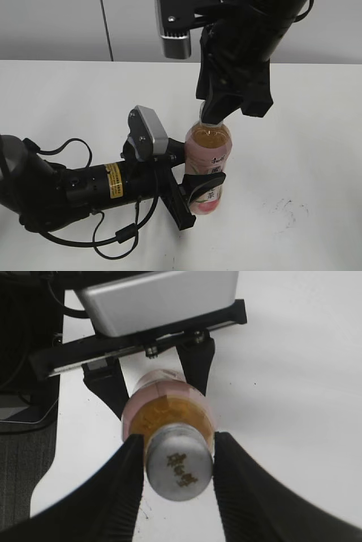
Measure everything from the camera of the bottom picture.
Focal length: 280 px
What distance is the cap at 179,462 from the camera at in cm? Just the number.
11.4
